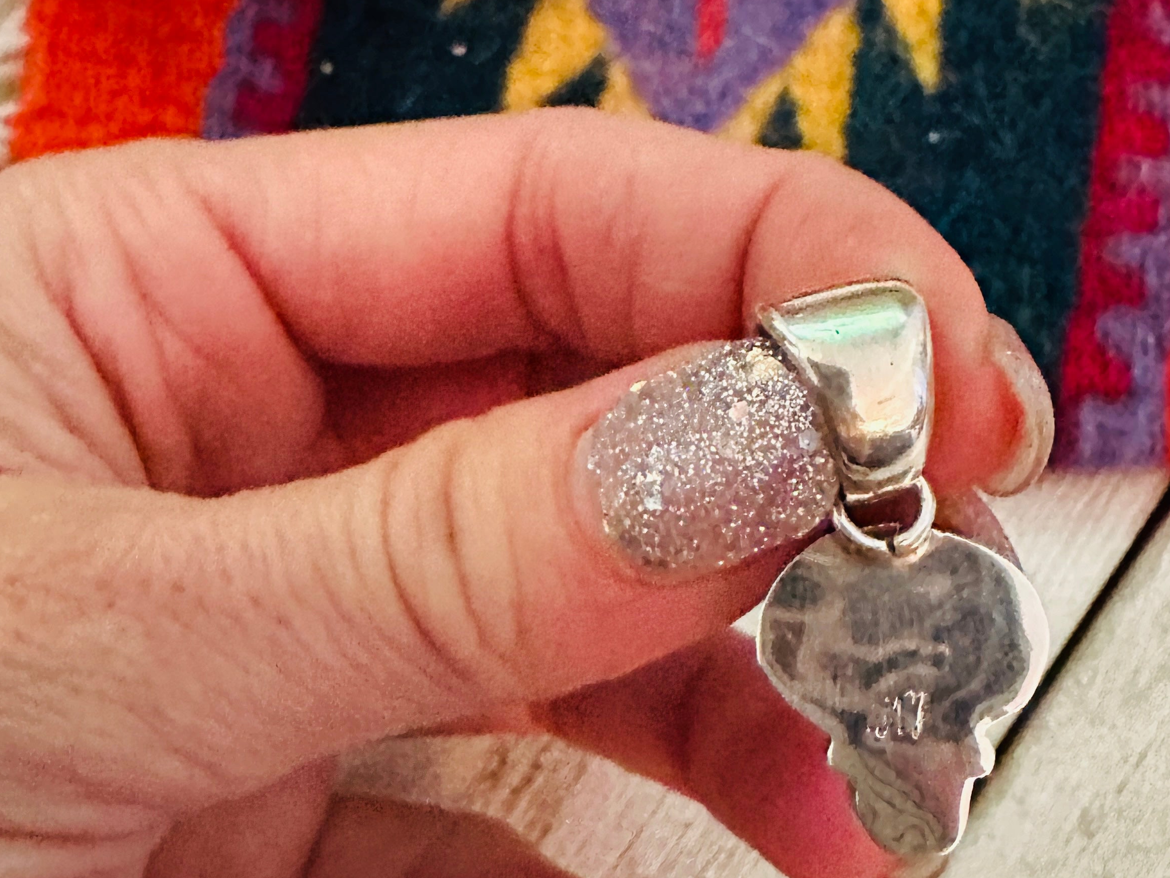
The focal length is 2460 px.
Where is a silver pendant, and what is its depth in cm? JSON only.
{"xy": [895, 587], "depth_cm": 15.0}
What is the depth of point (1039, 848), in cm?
19.8
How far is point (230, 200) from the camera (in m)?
0.176
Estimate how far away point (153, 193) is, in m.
0.175
